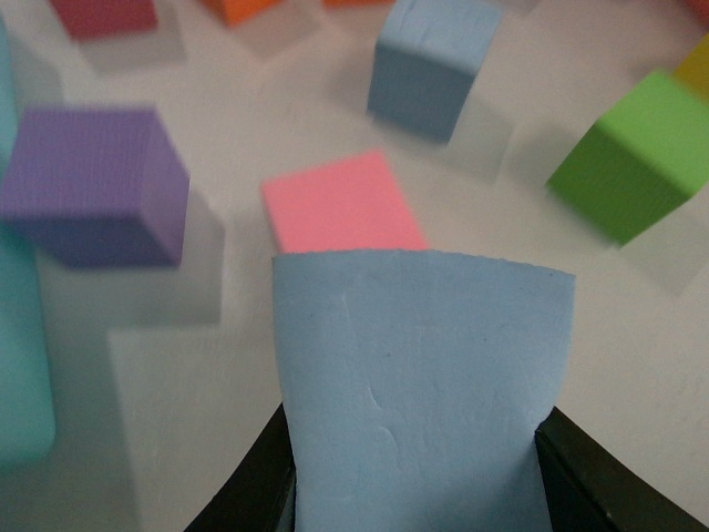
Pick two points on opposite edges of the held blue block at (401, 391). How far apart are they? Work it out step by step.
Real size ≈ 4.9 cm
Opposite edges: (281, 391), (558, 391)
Size in the image = 558 − 281 = 277 px
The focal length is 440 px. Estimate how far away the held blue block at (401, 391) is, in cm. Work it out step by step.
Depth = focal length × real size ÷ size in the image = 440 × 4.9 ÷ 277 = 7.8 cm
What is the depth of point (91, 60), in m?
0.297
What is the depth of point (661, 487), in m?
0.224
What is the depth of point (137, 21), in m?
0.300
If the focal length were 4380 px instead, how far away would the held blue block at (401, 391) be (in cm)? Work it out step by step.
Depth = focal length × real size ÷ size in the image = 4380 × 4.9 ÷ 277 = 77.5 cm
